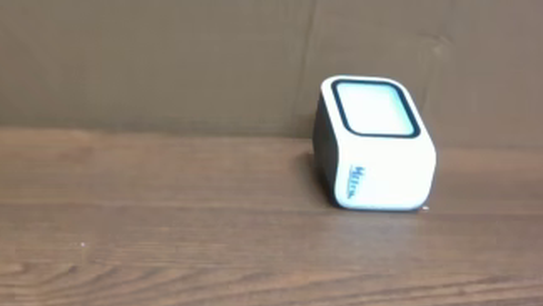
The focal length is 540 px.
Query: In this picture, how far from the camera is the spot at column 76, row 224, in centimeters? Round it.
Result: About 42 cm.
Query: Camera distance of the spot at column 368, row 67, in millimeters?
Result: The spot at column 368, row 67 sits about 638 mm away.
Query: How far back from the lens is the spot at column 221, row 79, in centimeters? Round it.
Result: Depth: 61 cm.
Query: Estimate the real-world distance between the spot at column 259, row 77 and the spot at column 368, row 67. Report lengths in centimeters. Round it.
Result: They're about 12 cm apart.
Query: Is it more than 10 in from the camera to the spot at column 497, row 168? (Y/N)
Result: Y
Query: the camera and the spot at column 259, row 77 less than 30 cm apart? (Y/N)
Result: N
